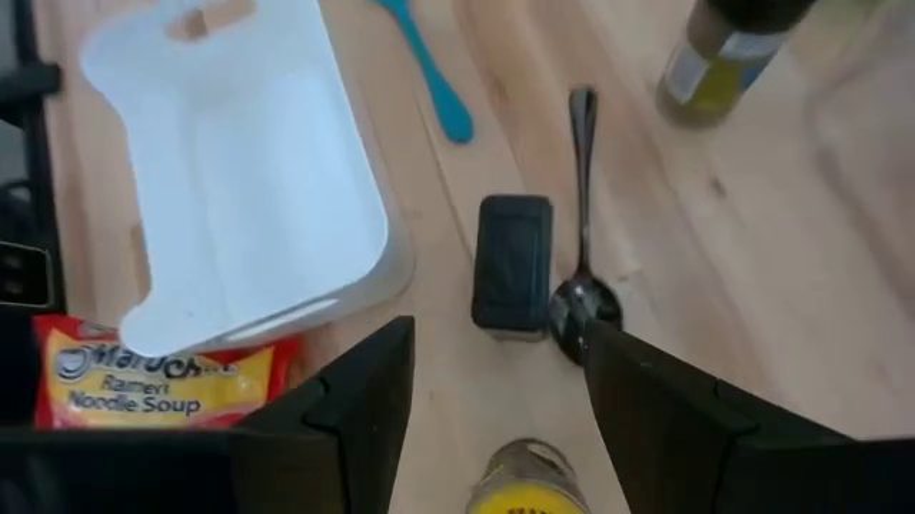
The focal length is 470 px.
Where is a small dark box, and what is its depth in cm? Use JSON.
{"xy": [509, 311], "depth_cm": 18.8}
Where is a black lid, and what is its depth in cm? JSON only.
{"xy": [761, 22], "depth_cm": 18.9}
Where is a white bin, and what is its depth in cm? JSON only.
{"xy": [278, 247], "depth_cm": 30.1}
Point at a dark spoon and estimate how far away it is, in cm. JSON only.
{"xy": [582, 300], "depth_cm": 24.9}
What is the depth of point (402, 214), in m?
0.294
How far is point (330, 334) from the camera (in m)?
0.285
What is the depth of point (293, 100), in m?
0.325
